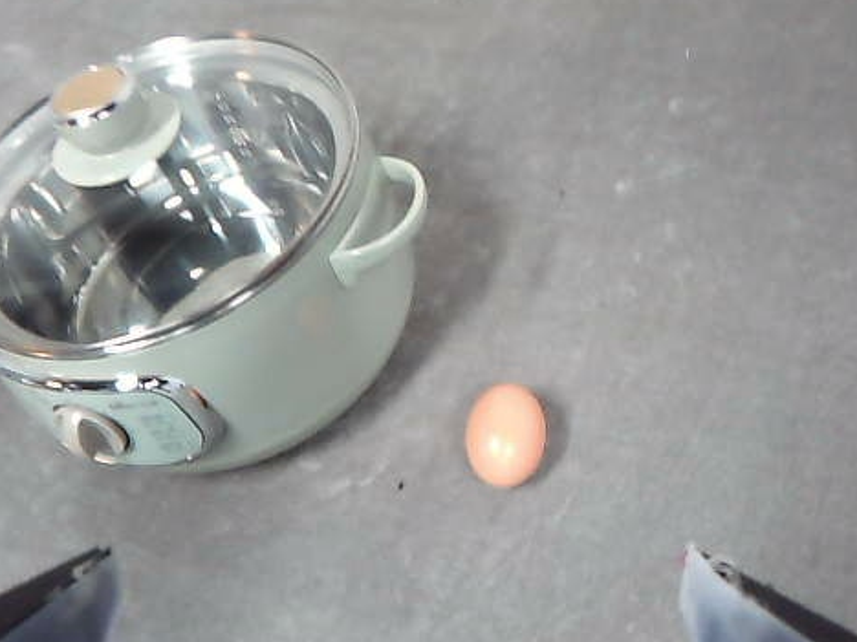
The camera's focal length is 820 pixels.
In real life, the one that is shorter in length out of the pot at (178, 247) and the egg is the egg.
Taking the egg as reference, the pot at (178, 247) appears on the left side in the photo.
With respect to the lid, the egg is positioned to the right in the frame.
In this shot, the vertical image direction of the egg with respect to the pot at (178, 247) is down.
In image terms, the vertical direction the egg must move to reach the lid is up.
